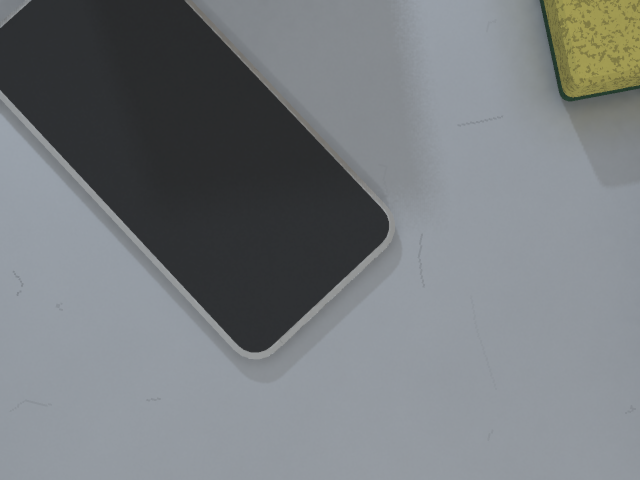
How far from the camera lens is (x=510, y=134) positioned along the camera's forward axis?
53.5 cm

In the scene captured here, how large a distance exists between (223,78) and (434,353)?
116 millimetres

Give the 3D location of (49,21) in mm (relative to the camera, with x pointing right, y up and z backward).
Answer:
(-91, 73, -530)

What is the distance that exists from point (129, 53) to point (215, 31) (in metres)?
0.030

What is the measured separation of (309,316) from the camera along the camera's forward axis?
0.521m

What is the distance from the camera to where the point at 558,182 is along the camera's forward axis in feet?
1.750

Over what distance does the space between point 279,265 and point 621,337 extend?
0.117 metres

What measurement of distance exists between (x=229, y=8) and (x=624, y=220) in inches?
6.00

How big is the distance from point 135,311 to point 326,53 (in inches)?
4.29

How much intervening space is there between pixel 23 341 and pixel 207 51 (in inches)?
4.52

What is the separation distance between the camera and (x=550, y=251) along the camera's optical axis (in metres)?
0.531

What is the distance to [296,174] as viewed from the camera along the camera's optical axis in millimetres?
525

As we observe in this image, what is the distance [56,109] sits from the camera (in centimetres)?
52.7

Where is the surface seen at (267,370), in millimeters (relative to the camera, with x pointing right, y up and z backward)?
(-18, -44, -526)

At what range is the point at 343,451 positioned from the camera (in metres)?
0.523

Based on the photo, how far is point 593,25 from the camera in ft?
1.674

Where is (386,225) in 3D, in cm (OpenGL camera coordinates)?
(2.2, 0.5, -52.3)

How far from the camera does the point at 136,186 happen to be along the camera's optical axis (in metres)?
0.524
